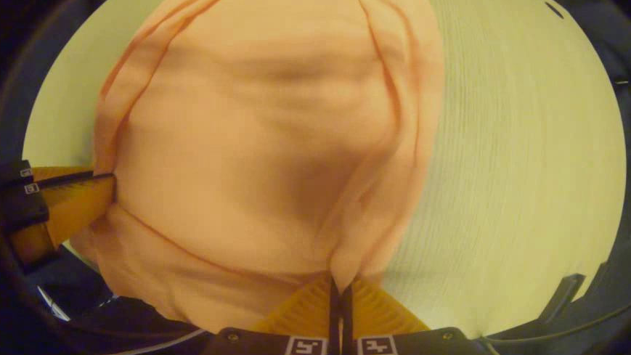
Prompt: Tell me the distance from the viewpoint to the shirt located at (265, 130). In cm, please. Just the number.
Response: 13.0

Prompt: The spot at pixel (386, 323) further away than the spot at pixel (489, 145)? Yes or no?
Response: No

Prompt: What's the length of the vector from the spot at pixel (302, 6) to the shirt located at (265, 130) (cm)? Just the number.
Response: 12.0

Prompt: What's the distance from my viewpoint to the spot at pixel (301, 202) (cm)? Just the number.
Response: 12.9

